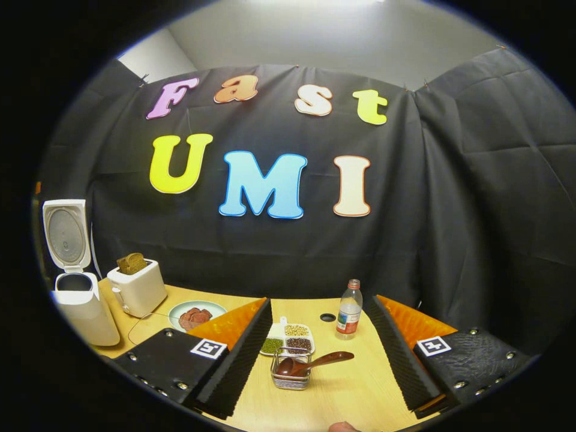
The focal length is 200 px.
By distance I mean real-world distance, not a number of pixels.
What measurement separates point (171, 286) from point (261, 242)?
50.5 cm

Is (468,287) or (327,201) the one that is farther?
(327,201)

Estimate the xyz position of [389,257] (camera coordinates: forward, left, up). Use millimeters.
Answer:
(781, -465, -218)

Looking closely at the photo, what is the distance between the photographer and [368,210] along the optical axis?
0.846m

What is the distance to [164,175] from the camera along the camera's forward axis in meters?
0.808

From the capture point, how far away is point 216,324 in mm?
94

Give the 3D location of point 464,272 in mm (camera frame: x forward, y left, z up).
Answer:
(472, -661, -251)

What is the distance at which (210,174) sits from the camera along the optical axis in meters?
0.841

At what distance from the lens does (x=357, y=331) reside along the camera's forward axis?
476 millimetres

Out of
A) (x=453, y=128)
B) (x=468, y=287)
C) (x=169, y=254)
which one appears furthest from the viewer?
(x=169, y=254)

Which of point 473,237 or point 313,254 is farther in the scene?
point 313,254

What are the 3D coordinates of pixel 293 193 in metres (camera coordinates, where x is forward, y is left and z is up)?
(0.861, -0.022, 0.115)

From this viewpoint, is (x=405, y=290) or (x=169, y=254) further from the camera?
(x=169, y=254)

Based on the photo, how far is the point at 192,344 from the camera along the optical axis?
0.061 m

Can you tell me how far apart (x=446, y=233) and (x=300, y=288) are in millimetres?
716

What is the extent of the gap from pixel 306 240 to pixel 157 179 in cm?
83.6

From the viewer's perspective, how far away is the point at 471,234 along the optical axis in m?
0.483

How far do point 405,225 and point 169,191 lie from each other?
1140 mm

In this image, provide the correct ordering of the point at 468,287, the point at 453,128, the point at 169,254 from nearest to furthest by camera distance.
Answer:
the point at 468,287, the point at 453,128, the point at 169,254

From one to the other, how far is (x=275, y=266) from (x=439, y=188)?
0.849 m

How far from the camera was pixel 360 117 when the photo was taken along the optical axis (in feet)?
2.823

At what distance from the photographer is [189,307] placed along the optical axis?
0.561m

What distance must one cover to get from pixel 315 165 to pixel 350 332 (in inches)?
30.68
